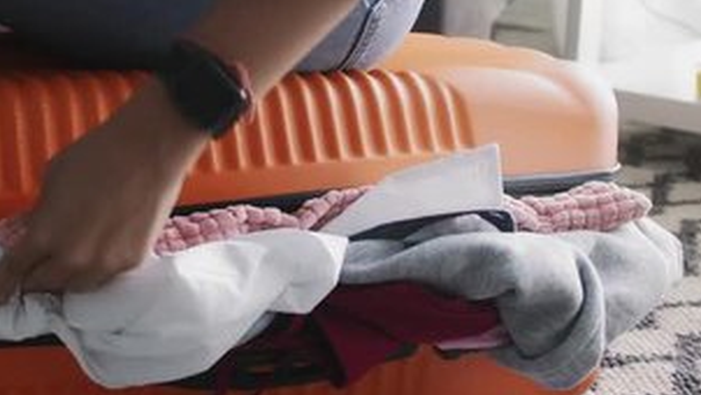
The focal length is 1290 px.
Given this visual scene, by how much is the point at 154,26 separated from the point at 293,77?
102 mm

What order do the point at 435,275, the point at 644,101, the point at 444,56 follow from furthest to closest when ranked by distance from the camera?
1. the point at 644,101
2. the point at 444,56
3. the point at 435,275

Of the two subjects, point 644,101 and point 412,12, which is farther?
point 644,101

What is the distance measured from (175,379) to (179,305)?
0.22ft

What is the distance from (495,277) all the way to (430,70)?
0.18m

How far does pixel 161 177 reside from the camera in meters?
0.57

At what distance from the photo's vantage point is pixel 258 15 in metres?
0.56

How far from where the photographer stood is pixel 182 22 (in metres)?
0.72

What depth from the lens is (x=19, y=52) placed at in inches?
31.8

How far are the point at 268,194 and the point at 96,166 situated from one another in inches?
8.1

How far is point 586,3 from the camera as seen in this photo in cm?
164

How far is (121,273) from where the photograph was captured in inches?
24.3

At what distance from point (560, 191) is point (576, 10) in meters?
0.83

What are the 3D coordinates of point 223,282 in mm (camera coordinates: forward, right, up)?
(651, -64, -43)

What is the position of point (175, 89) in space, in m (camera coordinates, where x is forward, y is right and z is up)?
(0.56, -0.08, 0.05)

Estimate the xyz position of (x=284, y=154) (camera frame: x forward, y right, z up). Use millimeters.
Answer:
(764, -39, 25)

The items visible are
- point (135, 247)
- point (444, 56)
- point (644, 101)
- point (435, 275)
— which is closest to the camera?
point (135, 247)

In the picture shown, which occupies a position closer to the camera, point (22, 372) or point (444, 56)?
point (22, 372)

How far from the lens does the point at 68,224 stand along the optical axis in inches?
22.7

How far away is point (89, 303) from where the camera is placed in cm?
63

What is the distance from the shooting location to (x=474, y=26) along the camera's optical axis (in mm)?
1368

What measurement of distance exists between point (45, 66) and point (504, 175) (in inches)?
11.6

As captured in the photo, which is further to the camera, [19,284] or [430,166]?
[430,166]
